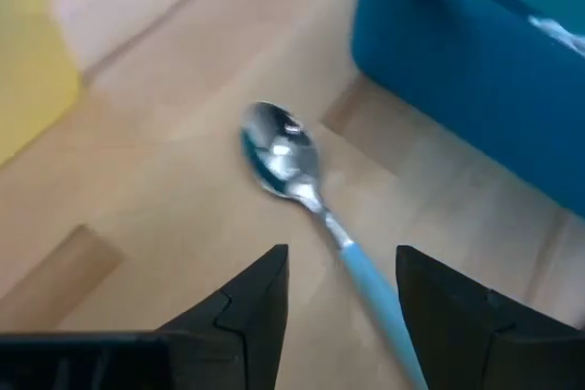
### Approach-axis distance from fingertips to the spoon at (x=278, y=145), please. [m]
Approx. 0.048 m.

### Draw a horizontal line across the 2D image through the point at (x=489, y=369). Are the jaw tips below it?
No.

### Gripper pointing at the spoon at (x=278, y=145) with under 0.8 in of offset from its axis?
No.

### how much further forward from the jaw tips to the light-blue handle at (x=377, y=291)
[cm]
Approx. 1.7 cm.

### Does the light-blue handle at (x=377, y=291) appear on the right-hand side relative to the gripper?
Yes.

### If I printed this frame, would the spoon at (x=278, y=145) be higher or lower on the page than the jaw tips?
Higher.

